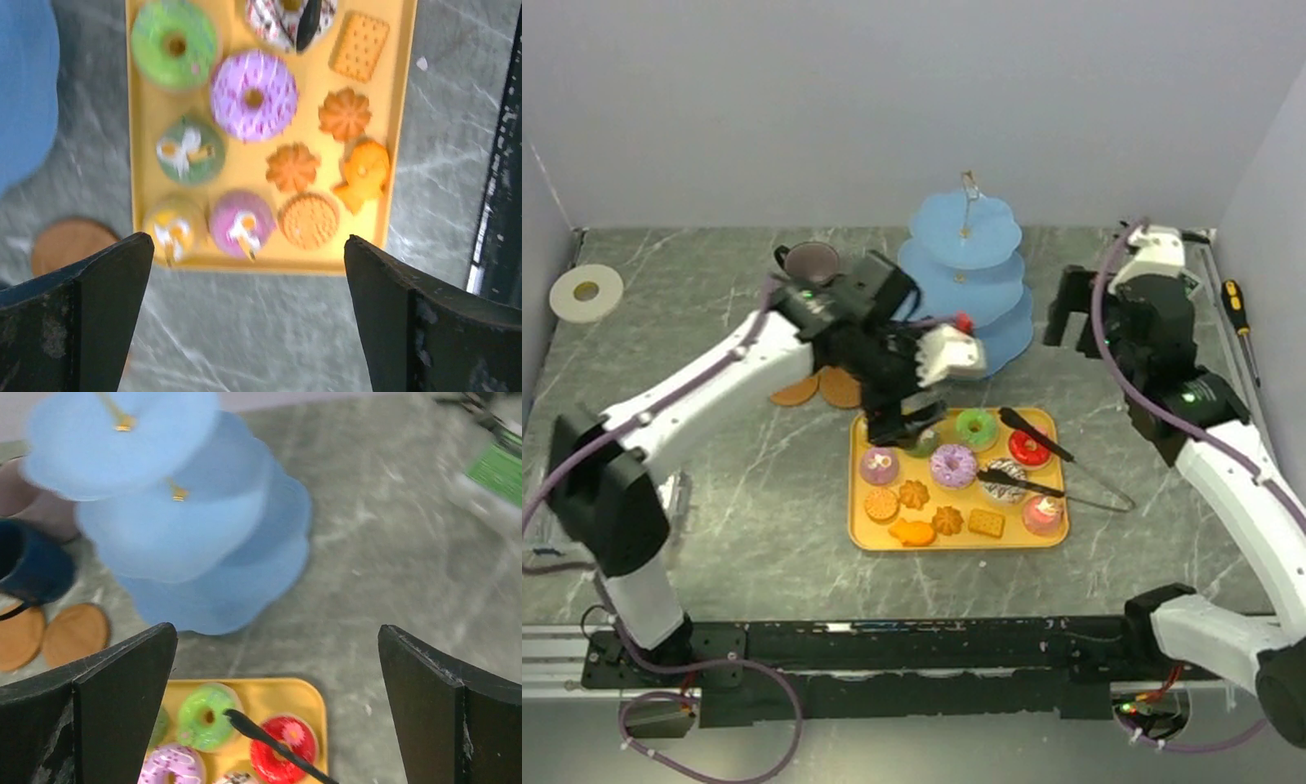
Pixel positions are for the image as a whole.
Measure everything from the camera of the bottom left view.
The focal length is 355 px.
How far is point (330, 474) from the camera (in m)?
0.47
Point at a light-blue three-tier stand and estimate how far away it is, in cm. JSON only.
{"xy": [207, 531], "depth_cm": 34.8}
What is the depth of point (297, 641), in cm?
40.5
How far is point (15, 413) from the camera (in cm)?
54.6
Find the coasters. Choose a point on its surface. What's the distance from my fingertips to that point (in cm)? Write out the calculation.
Where the fingertips would meet: pixel (276, 631), depth ≈ 14.9 cm
Coasters: pixel (75, 633), depth ≈ 44.5 cm
Forward = object depth - fingertip depth = 44.5 - 14.9 = 29.6 cm
Right of the fingertips ≈ -26.6 cm
Down from the fingertips ≈ 4.1 cm
Straight-line distance = √(forward² + right² + down²) = √(29.6² + (-26.6)² + 4.1²) = 40.0 cm
